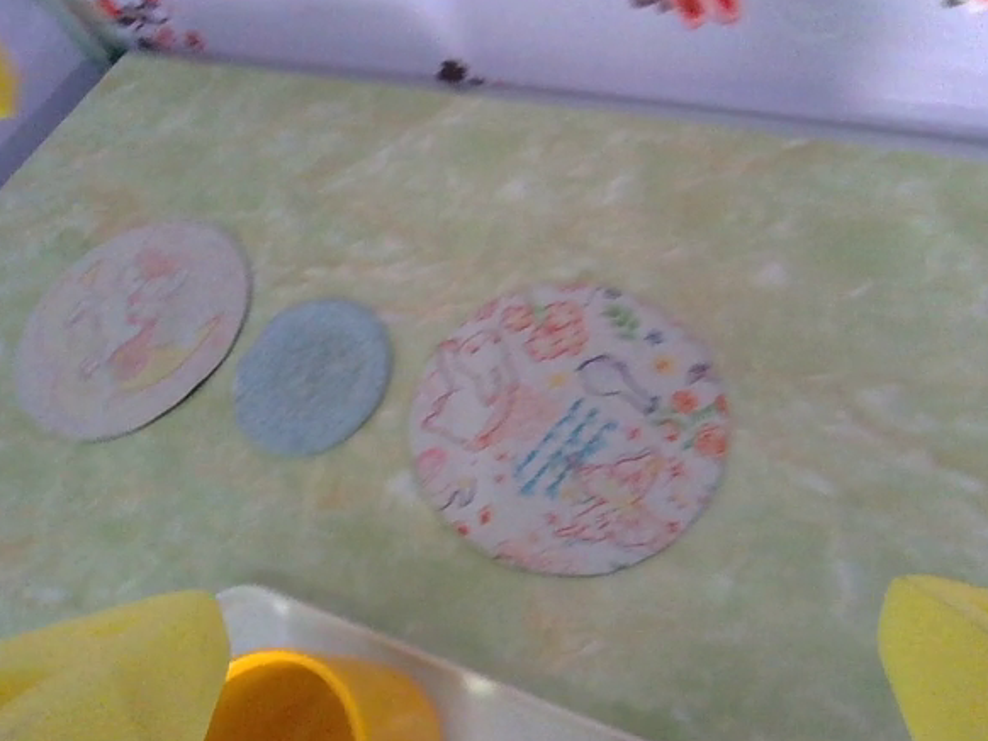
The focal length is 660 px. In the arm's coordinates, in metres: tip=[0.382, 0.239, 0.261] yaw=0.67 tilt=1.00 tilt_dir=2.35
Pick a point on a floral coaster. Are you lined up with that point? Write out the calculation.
Floral coaster: at (569, 429)
Spot straight below the gripper: (644, 715)
Error right in the image ≈ -0.028 m
Error up in the image ≈ 0.142 m
Image right, in the arm's axes = (cos(yaw), sin(yaw)) = (cos(0.67), sin(0.67)) = (0.784, 0.621)
Image up, in the arm's axes = (-sin(yaw), cos(yaw)) = (-0.621, 0.784)
Move = error right × image right + error up × image up = -0.028 × (0.784, 0.621) + 0.142 × (-0.621, 0.784) = (-0.110, 0.094) m
Target = tip + move = (0.382, 0.239) + (-0.110, 0.094) = (0.272, 0.333) m
Length of the move = √((-0.110)² + 0.094²) = 0.145 m
Lined up (within 0.02 m)? 0.145 ≥ 0.02, so no
